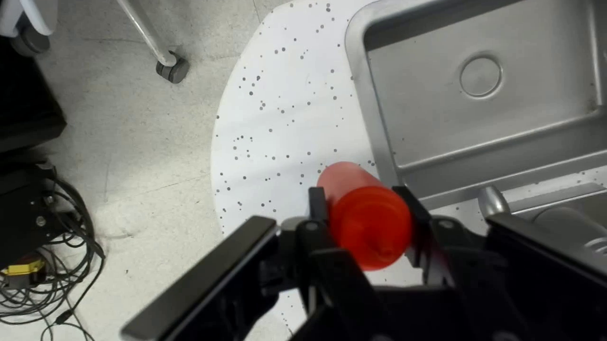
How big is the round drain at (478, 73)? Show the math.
Real size ≈ 4.1 cm
Edge pixels: (469, 59), (491, 93)
Size in the image = √((491 - 469)² + (93 - 59)²) = 40 px
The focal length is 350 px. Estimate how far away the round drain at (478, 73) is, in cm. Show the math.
Depth = focal length × real size / size in the image = 350 × 4.1 / 40 = 35.9 cm
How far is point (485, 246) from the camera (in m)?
0.122
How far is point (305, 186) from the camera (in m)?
0.314
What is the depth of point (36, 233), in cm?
85.0
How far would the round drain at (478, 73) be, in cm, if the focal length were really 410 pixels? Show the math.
Depth = focal length × real size / size in the image = 410 × 4.1 / 40 = 42.0 cm
